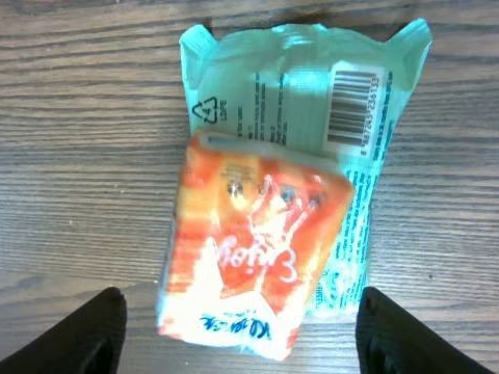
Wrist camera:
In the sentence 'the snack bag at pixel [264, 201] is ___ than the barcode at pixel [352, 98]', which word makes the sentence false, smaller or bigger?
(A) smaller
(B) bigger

A

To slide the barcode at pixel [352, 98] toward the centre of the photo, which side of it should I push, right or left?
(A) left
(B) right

B

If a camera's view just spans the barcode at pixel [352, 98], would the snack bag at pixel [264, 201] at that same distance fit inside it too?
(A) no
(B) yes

A

